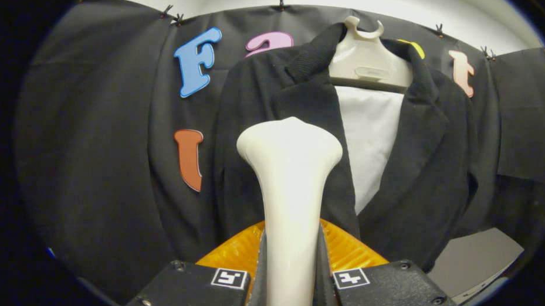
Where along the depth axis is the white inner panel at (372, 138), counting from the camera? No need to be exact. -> 19cm
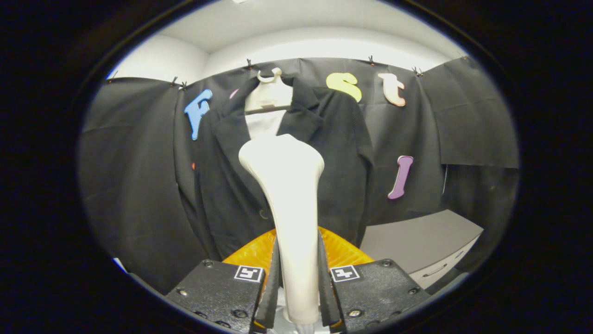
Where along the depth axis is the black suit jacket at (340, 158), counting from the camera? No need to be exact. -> 28cm
